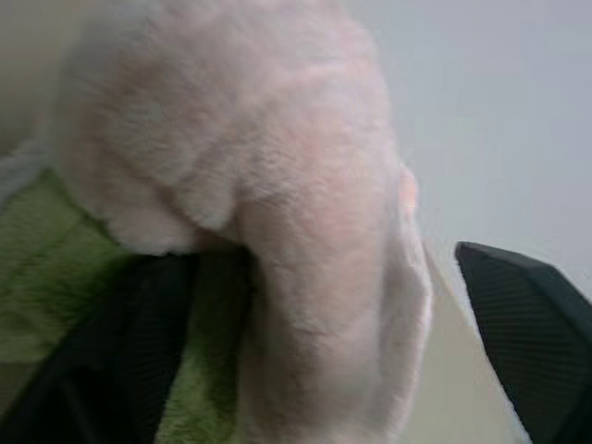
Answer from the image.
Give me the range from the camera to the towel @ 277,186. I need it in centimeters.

about 6.0 cm

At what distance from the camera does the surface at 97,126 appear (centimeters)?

about 6.1 cm

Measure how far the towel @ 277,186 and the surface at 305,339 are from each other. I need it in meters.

about 0.030 m

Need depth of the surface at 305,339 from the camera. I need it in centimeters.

about 7.0 cm

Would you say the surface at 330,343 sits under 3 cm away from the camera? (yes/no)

no

